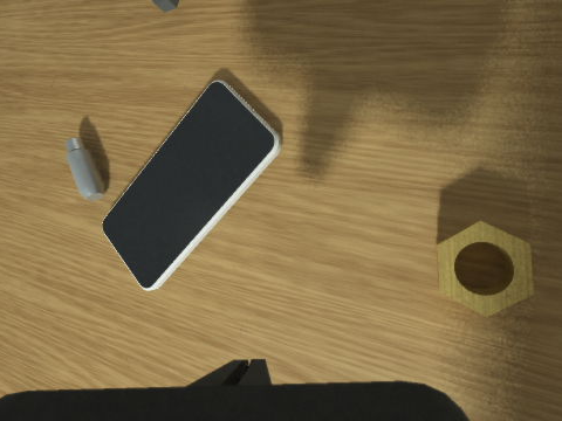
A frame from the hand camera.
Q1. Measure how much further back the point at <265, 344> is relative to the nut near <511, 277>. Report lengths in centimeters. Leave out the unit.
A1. 6.5

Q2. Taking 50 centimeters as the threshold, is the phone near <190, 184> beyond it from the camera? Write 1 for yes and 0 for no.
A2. 0

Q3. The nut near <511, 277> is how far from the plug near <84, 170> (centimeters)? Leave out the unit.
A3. 28.3

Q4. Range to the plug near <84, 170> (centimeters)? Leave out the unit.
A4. 26.6

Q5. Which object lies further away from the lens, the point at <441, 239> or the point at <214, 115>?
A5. point at <214, 115>

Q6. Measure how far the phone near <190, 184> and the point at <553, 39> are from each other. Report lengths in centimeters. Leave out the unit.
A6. 22.0

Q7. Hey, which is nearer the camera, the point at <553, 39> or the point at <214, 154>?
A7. point at <553, 39>

